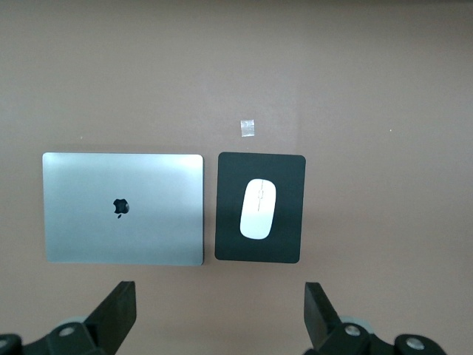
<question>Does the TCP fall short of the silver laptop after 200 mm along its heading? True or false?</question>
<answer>true</answer>
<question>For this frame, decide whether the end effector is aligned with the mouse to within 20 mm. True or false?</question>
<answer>false</answer>
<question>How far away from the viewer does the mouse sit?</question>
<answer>537 mm</answer>
